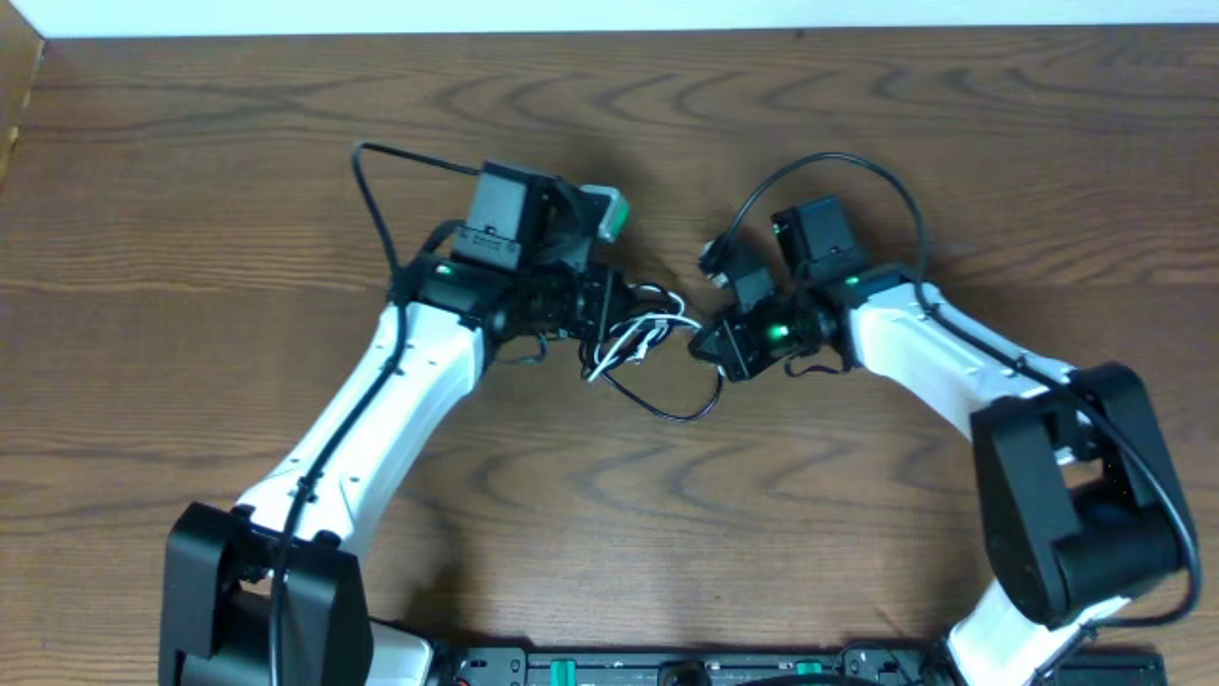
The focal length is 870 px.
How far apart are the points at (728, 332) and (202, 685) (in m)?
0.506
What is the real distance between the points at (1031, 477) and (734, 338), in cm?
35.8
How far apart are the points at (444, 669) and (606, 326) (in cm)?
31.0
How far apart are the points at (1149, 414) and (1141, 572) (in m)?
0.086
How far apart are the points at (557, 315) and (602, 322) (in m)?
0.039
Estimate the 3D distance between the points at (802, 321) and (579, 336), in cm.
19.9
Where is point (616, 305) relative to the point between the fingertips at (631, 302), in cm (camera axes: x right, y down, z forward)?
-1.4, 0.4, -1.2
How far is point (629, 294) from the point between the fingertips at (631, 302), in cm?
2.2
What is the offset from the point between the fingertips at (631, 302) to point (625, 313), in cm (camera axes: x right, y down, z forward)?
-0.6, 1.1, -1.9
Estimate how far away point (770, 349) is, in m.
0.802
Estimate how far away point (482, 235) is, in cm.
61.9
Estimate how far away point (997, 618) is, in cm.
58.8
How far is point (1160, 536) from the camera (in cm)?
46.7
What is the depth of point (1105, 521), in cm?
47.0
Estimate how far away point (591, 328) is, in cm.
71.4
